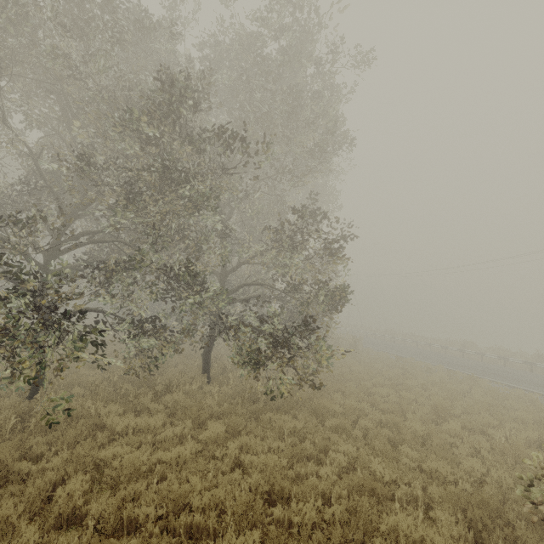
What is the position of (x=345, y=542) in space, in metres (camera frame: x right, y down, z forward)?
(1.27, 4.68, 4.70)

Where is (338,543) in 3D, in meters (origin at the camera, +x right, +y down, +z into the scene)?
(1.11, 4.51, 4.52)

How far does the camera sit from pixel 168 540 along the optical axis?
14.4 feet

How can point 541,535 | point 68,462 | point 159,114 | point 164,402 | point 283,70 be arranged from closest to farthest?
point 541,535
point 68,462
point 159,114
point 164,402
point 283,70

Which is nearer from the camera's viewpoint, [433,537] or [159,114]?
[433,537]

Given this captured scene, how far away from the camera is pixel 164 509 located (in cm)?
473

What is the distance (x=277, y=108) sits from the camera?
10.7 m

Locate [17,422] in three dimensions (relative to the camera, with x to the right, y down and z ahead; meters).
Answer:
(-6.94, 4.11, 7.41)

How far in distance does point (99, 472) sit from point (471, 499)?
7.90m

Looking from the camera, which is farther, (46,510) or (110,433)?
(110,433)

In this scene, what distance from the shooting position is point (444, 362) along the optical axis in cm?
2316

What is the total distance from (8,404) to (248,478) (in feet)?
24.4

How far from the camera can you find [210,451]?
6793 millimetres

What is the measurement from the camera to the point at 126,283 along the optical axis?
27.6ft

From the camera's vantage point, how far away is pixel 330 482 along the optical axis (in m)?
5.89

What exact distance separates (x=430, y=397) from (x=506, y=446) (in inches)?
214

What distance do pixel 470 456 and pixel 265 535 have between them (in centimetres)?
670

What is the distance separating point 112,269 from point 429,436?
11.2m

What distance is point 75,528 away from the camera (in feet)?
15.3

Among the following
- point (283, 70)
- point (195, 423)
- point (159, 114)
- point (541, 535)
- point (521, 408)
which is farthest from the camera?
point (521, 408)

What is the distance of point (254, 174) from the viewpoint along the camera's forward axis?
50.8 ft

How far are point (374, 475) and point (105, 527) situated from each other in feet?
18.9

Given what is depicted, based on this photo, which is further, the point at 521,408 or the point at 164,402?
the point at 521,408
